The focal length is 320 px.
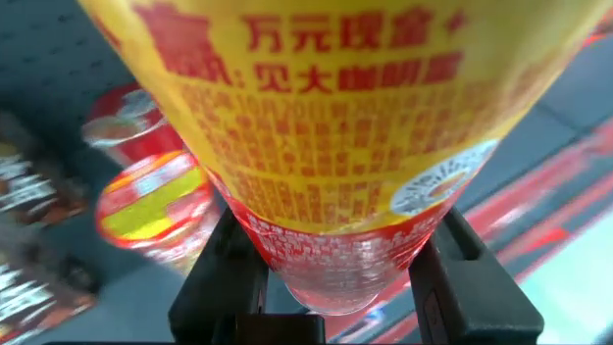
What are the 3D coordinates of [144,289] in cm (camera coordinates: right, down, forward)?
(-16.2, 11.7, 32.0)

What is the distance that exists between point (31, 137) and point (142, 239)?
200 millimetres

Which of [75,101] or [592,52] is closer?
[75,101]

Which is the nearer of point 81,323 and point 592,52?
point 81,323

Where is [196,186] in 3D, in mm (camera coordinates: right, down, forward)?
(-89, 12, 263)

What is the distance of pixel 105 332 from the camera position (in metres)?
0.297

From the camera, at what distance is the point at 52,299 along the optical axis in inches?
10.90

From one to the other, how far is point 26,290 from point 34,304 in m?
0.023

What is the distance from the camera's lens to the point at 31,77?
315 millimetres

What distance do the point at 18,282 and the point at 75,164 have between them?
17.9 cm

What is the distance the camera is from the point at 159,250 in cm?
25.3

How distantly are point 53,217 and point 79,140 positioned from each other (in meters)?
0.092

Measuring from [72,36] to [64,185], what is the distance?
15.5cm

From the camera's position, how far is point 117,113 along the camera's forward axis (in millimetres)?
333

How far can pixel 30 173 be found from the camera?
31.8cm

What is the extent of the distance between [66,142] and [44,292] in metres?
0.177

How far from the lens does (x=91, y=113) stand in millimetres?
335

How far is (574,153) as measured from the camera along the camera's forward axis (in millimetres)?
385

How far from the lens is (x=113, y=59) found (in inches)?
13.47

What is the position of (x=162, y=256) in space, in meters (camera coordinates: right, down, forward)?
(-0.119, 0.069, 0.265)

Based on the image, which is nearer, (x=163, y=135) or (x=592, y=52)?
(x=163, y=135)
